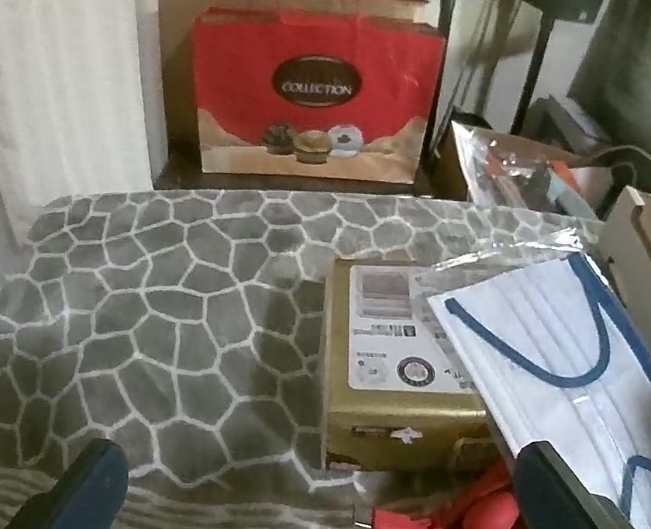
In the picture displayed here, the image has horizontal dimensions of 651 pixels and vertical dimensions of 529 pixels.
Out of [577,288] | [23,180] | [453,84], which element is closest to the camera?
[577,288]

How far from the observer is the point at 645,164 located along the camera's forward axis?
681 mm

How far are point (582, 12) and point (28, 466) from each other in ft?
3.477

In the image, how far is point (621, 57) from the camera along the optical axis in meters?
0.888

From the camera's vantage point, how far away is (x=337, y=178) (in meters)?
0.719

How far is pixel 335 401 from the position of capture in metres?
0.179

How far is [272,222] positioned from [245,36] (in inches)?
13.62

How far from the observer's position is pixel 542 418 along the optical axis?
0.169 meters

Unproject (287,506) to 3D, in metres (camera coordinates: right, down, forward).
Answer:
(-0.017, 0.107, 0.193)

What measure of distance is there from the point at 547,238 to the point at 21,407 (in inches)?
15.14

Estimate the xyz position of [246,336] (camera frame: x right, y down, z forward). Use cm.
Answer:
(-4.4, 4.0, 26.2)

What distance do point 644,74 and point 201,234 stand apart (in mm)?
1024

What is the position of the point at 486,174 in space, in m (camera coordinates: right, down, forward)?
(0.256, -0.148, 0.730)

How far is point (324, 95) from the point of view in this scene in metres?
0.624

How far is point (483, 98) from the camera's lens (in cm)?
109.5

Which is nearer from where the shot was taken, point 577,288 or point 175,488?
point 175,488

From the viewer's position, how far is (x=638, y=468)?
0.153 meters

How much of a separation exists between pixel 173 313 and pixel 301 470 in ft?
0.396

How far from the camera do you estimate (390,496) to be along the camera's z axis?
199 mm

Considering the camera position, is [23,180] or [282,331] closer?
[282,331]

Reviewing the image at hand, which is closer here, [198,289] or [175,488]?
[175,488]

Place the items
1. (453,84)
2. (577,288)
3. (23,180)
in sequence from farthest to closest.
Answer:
(453,84) > (23,180) > (577,288)

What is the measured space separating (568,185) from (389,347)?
66.3cm
